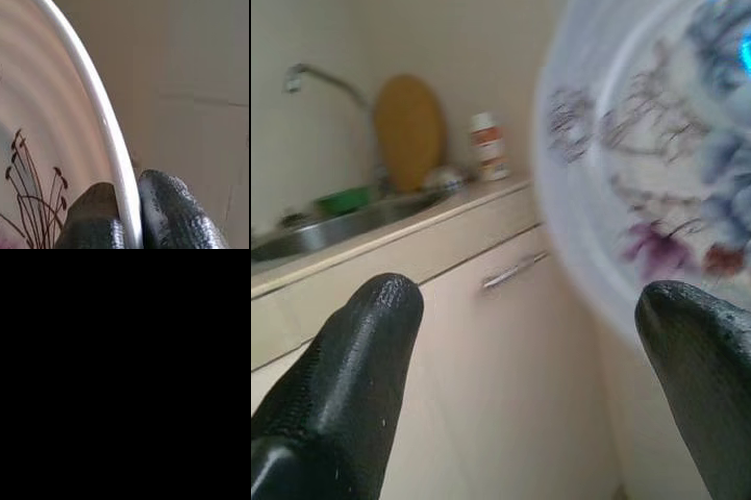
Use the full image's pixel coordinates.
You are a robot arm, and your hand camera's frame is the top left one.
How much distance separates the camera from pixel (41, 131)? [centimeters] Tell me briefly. The range from the camera to pixel (41, 131) is 12.0 centimeters.
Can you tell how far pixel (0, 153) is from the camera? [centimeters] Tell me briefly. The depth at pixel (0, 153) is 12.9 centimeters.
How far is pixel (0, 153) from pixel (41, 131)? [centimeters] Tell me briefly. As the crow flies, pixel (0, 153) to pixel (41, 131) is 1.8 centimeters.
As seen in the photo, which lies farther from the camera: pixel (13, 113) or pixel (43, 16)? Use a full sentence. Given pixel (13, 113) and pixel (43, 16), the farther one from the lens is pixel (13, 113).
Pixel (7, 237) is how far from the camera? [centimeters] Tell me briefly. The z-distance from the camera to pixel (7, 237) is 12.1 centimeters.
